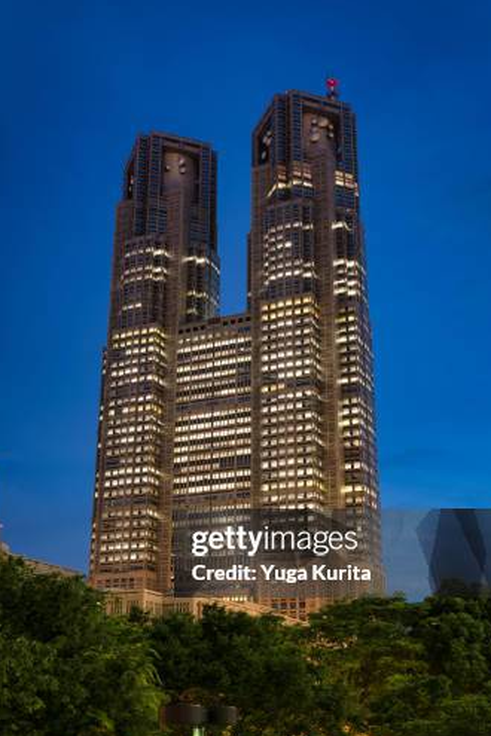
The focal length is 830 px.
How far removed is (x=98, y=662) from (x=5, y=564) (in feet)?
15.2

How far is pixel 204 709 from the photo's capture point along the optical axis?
17478mm

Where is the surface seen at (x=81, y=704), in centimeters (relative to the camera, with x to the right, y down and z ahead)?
(-414, 846, 2051)

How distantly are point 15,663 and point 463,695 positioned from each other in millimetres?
25634

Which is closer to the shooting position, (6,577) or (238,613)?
(6,577)

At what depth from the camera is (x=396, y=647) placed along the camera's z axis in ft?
148

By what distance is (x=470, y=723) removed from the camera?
3125 cm

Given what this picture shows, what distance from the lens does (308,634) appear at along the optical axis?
4964 cm

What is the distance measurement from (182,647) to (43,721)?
13.0m

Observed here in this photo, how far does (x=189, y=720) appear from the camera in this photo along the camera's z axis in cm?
1704

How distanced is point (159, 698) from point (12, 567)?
5.66 meters

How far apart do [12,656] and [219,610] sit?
58.2 feet

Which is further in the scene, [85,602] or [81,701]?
[85,602]

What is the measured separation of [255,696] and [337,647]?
18.8 meters

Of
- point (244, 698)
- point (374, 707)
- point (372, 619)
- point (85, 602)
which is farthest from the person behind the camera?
point (372, 619)

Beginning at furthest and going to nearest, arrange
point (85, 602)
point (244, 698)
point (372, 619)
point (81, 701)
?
point (372, 619) > point (244, 698) > point (85, 602) > point (81, 701)

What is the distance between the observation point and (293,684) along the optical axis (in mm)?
31404

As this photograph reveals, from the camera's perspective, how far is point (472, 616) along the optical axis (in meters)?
44.6

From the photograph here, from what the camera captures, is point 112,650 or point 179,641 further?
point 179,641

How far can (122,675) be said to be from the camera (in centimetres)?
2101

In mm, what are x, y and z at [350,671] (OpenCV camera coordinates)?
(6143, 17793, 47853)

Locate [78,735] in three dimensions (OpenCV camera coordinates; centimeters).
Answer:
(-412, 904, 2001)

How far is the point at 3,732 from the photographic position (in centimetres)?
1829
